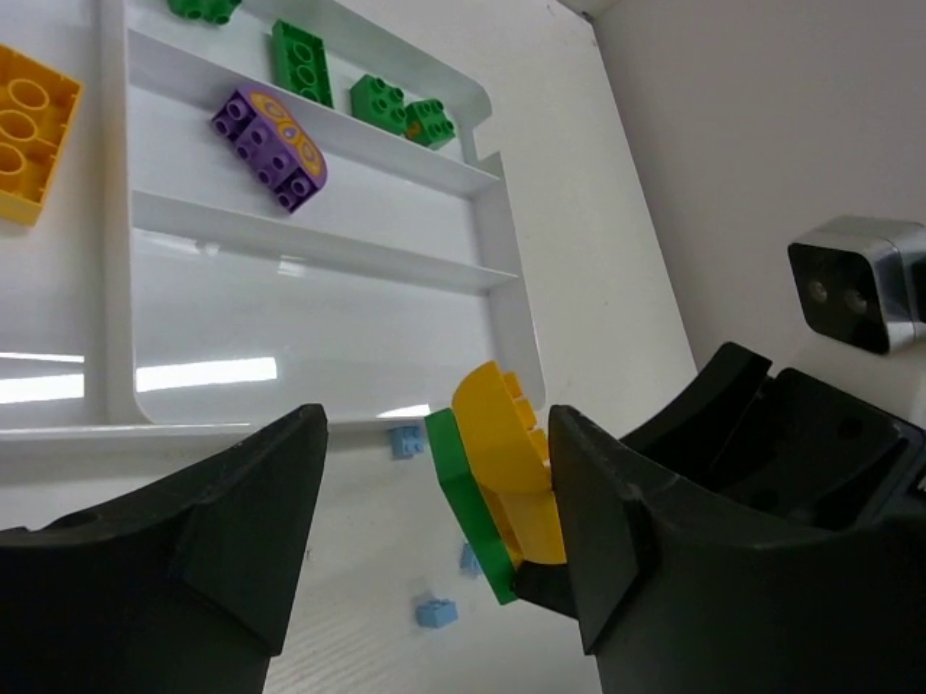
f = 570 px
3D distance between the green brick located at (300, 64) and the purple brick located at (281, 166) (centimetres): 9.1
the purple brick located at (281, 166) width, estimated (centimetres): 3.5
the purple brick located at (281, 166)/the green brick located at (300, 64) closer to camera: purple brick
